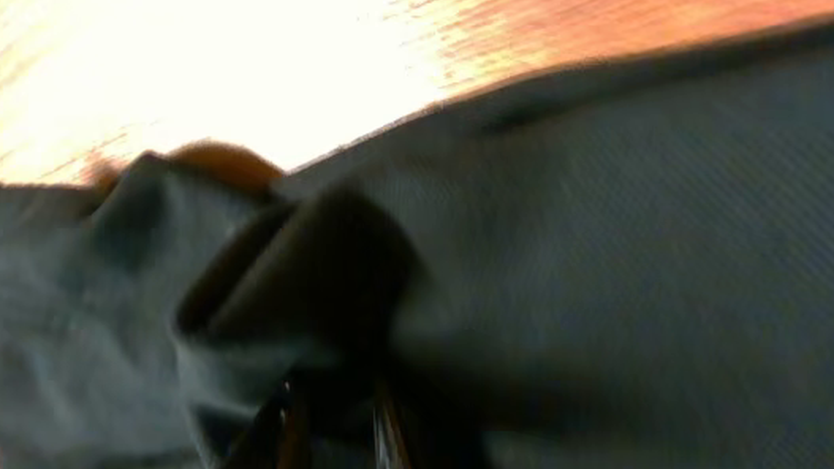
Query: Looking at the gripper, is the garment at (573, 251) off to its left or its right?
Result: right
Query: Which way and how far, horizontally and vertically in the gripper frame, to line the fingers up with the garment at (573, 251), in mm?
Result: right by 42, up by 23
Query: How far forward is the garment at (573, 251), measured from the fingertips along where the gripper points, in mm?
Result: 13
